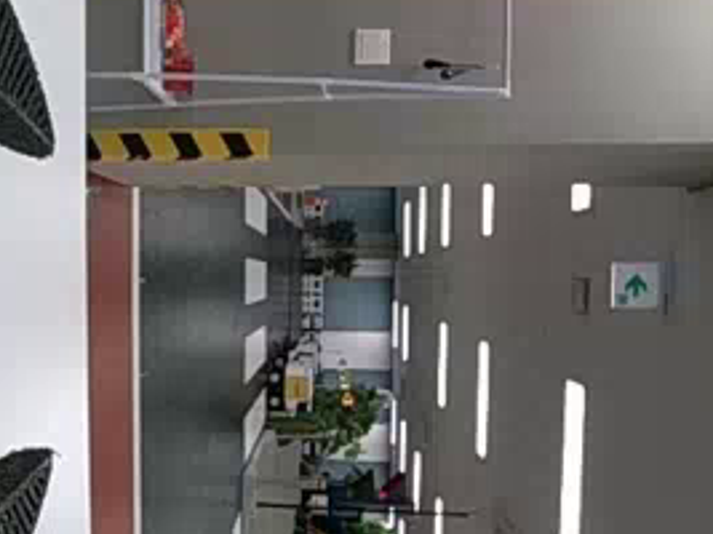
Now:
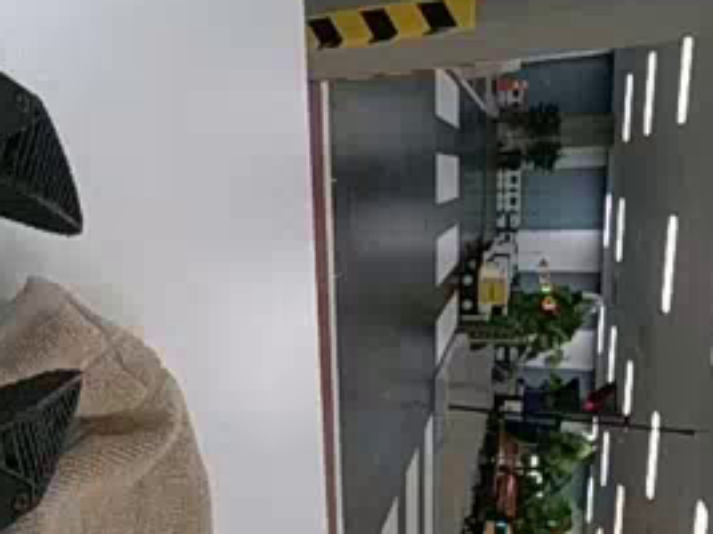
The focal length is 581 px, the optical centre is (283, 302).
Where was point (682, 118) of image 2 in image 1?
[445, 243]
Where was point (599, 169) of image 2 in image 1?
[387, 279]
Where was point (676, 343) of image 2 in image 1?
[451, 434]
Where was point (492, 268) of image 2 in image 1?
[297, 366]
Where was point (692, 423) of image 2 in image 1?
[466, 506]
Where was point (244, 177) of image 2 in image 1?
[14, 302]
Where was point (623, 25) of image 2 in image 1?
[389, 169]
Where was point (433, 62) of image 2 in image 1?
[236, 181]
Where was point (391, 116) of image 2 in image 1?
[202, 222]
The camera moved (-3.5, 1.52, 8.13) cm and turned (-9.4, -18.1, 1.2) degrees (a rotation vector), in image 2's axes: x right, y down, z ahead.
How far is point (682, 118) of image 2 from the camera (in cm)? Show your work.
Match in image 1: (445, 243)
Lens distortion: small
Without the rotation = (445, 243) rotated by (9.4, 18.1, -1.2) degrees = (678, 119)
Parallax in x = 678 − 682 = -4 px, too small to triangulate
Depth by eye ≈ 710.6 cm
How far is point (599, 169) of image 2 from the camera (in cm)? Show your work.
Match in image 1: (387, 279)
Lens distortion: small
Without the rotation = (387, 279) rotated by (9.4, 18.1, -1.2) degrees = (599, 168)
Parallax in y = 168 − 169 = -1 px, too small to triangulate
Depth by eye ≈ 1350.2 cm
